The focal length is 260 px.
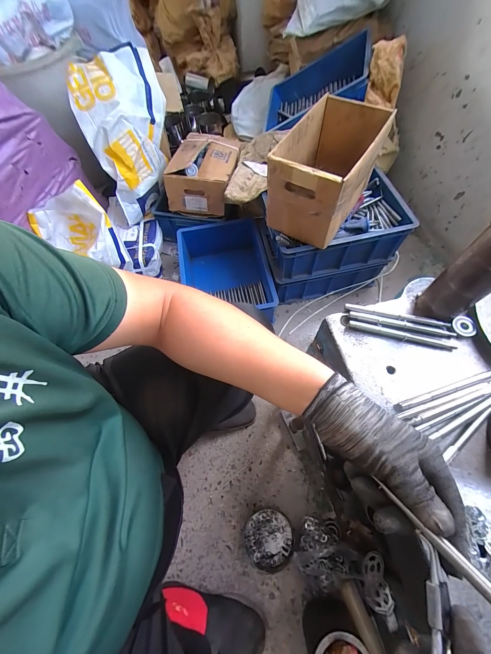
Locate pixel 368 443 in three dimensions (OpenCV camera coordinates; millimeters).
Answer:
(111, 105, 236)

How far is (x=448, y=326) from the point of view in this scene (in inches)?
16.66

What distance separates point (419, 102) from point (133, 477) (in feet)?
4.877

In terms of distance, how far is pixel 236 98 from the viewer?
121.0 cm

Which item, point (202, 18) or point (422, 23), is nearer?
point (422, 23)

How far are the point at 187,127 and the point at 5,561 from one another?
5.552 ft

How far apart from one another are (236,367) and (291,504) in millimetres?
593

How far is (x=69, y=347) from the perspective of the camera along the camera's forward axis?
261mm

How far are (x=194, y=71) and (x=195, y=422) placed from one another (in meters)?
1.767

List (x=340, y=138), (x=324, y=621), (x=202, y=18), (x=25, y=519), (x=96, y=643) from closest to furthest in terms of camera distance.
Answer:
(x=25, y=519), (x=96, y=643), (x=324, y=621), (x=340, y=138), (x=202, y=18)

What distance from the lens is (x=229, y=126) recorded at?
1272 mm

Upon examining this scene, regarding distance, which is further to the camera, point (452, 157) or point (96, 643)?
point (452, 157)

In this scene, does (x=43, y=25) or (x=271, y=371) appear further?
(x=43, y=25)

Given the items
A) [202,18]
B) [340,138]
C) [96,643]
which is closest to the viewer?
[96,643]

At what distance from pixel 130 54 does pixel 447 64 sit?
1034mm

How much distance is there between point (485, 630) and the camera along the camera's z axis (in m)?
0.282

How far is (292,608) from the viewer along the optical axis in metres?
0.615

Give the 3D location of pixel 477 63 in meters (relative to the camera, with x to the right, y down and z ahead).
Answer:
(0.699, -0.794, 0.789)

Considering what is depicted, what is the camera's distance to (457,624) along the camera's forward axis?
0.194m

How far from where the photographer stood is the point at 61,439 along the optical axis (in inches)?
9.61

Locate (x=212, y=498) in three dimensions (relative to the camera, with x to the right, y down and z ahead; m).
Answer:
(-0.090, 0.470, 0.717)

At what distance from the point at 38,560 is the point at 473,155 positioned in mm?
1358

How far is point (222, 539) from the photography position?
0.676m
